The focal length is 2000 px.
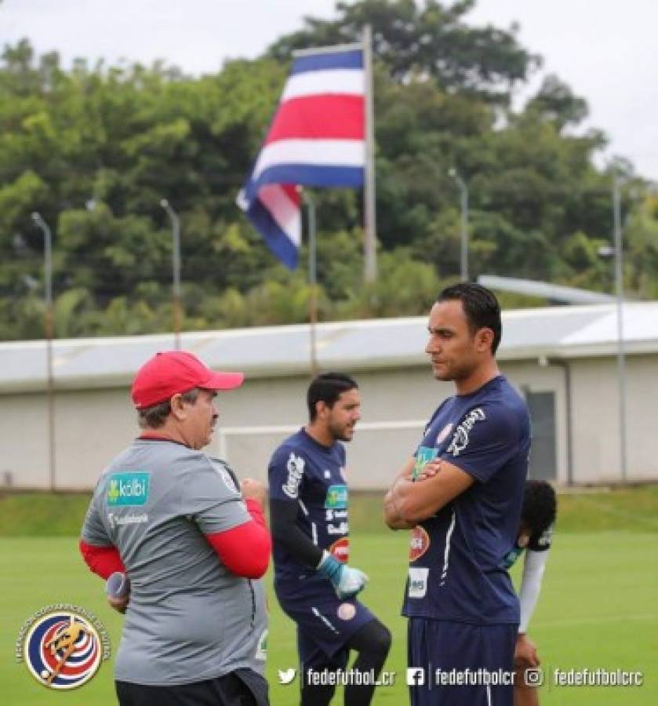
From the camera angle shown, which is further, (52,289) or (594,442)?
(52,289)

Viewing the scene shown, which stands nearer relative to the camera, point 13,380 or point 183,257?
point 13,380

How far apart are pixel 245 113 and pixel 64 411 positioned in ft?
64.2

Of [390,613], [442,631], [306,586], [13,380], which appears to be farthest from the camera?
[13,380]

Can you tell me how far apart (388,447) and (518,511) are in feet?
118

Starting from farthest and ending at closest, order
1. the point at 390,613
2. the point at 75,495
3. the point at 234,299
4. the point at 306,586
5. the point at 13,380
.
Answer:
the point at 234,299 > the point at 13,380 > the point at 75,495 > the point at 390,613 > the point at 306,586

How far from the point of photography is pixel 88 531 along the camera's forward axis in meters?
7.07

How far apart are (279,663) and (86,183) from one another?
165ft

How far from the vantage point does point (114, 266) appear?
62562mm

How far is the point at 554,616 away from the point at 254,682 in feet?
38.3

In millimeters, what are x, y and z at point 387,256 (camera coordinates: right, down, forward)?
(1852, -3050, 63031)

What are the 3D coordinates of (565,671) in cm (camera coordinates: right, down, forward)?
(164, 221, 1388)

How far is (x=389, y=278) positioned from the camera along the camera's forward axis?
5497 centimetres

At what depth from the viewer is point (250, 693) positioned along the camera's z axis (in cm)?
686

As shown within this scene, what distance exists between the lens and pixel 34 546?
33.6m

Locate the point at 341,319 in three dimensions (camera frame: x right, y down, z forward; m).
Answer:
(0.34, -0.90, 53.91)

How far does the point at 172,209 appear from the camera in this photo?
65062 mm

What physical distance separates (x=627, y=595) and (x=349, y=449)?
22.9m

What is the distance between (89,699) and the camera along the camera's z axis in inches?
512

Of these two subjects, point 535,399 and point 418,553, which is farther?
point 535,399

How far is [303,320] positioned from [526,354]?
12.3m

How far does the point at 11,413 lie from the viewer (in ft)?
159

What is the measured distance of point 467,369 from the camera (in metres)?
7.00
